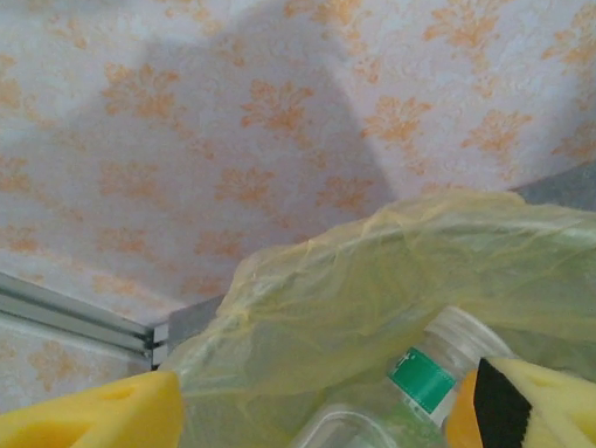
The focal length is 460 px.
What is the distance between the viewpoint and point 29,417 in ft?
0.243

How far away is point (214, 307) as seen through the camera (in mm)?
572

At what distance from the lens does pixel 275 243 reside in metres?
0.490

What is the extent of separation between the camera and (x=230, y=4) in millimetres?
264

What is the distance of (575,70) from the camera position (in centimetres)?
32.9

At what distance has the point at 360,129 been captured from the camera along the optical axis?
359 millimetres

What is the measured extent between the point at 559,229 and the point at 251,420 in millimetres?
159

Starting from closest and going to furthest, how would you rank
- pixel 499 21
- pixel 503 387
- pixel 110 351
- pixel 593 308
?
pixel 503 387
pixel 593 308
pixel 499 21
pixel 110 351

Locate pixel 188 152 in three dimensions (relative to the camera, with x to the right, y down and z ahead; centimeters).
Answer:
(-8.5, -5.6, 36.3)

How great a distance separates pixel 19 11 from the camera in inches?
10.10

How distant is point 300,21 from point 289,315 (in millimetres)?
182

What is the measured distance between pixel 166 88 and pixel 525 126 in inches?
11.31

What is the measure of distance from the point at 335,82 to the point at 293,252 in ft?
0.584

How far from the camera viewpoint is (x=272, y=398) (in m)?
0.223

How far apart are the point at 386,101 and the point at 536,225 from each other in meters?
0.212

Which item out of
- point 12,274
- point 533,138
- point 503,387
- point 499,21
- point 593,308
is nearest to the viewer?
point 503,387

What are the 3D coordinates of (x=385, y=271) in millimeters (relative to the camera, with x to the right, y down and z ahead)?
(36, 20, 188)

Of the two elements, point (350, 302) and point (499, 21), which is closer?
point (350, 302)

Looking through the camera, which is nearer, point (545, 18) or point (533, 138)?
point (545, 18)

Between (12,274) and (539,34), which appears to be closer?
(539,34)

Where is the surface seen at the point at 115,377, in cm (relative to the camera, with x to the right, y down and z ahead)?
(-22.9, 19.2, 59.2)

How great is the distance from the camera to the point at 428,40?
296mm
